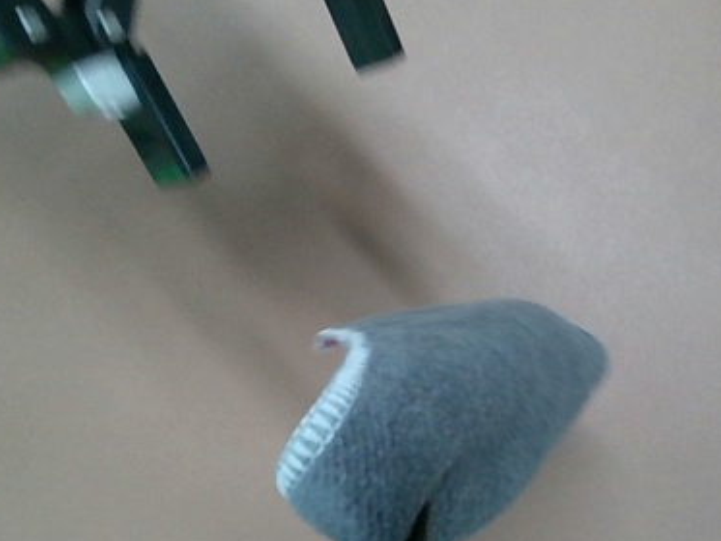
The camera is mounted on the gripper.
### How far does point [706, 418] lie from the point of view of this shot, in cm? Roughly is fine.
46 cm or so.

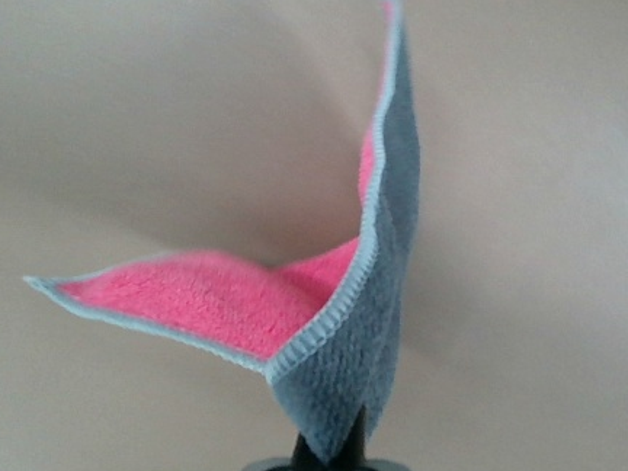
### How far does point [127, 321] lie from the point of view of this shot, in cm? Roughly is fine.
25 cm or so.

